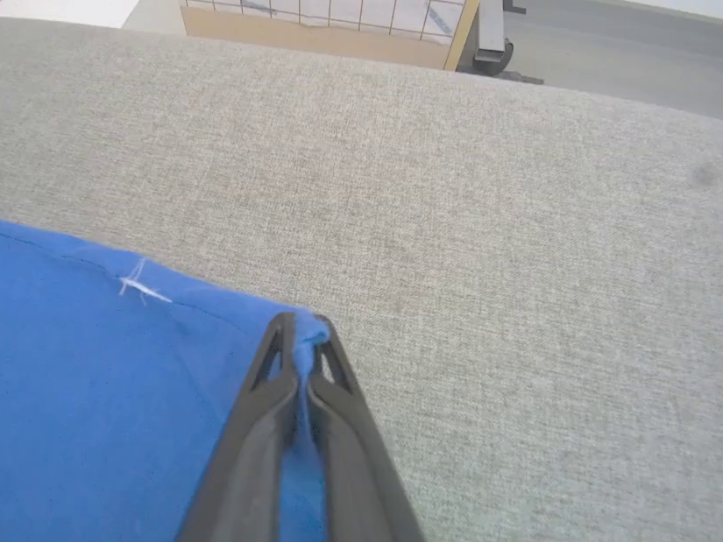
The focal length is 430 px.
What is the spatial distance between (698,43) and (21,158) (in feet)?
3.606

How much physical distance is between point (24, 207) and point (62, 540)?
0.134 meters

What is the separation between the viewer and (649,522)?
146 millimetres

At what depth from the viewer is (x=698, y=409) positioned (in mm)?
168

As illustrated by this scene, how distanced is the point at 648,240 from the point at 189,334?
0.634 ft

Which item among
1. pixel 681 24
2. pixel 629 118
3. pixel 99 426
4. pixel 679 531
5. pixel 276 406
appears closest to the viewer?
pixel 276 406

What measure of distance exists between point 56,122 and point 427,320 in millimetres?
197

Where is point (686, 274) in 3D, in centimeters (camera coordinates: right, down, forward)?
(13.1, 0.2, 19.8)

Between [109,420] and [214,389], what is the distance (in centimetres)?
3.6

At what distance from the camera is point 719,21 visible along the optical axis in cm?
84.1

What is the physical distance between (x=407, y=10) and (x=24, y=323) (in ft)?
2.349

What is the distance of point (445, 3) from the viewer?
2.207ft

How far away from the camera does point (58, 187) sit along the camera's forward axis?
172mm

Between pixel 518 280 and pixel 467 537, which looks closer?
pixel 467 537

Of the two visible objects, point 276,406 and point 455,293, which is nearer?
point 276,406

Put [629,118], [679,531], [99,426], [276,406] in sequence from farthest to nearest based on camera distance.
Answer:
[629,118], [679,531], [99,426], [276,406]

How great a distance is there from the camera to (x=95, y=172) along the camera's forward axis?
7.05 inches

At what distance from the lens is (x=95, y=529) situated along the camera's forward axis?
0.359ft

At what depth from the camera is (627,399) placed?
6.50 inches

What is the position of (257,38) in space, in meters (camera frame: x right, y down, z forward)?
(-0.180, -0.408, 0.747)

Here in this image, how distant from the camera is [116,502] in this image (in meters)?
0.114

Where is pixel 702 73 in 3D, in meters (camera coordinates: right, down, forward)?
(0.611, -0.356, 0.882)

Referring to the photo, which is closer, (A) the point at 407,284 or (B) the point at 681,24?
(A) the point at 407,284
